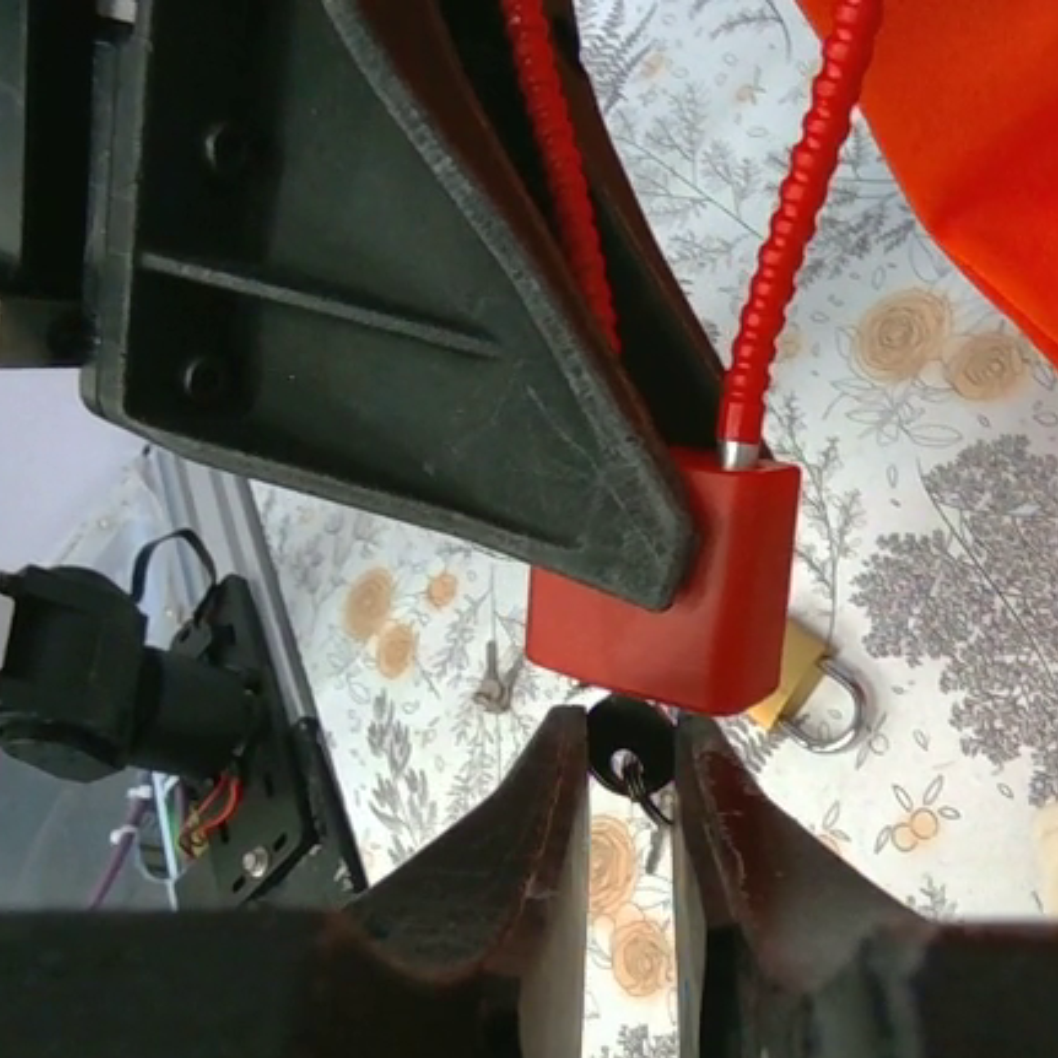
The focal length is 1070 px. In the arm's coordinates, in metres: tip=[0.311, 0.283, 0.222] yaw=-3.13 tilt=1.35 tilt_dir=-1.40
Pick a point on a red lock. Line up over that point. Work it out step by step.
Red lock: at (693, 656)
Where the gripper would land: (635, 731)
Gap right in the picture: about 0.019 m
Gap up in the picture: about 0.003 m
Picture right, in the arm's axes = (cos(yaw), sin(yaw)) = (cos(-3.13), sin(-3.13)) = (-1.000, -0.012)
Picture up, in the arm's axes = (-sin(yaw), cos(yaw)) = (0.012, -1.000)
Move = gap right * picture right + gap up * picture up = 0.019 * (-1.000, -0.012) + 0.003 * (0.012, -1.000) = (-0.019, -0.003) m
New position = tip + move = (0.311, 0.283) + (-0.019, -0.003) = (0.292, 0.280) m
Distance to move = sqrt((-0.019)^2 + (-0.003)^2) = 0.019 m
Already lined up (within 0.02 m)? 0.019 < 0.02, so yes
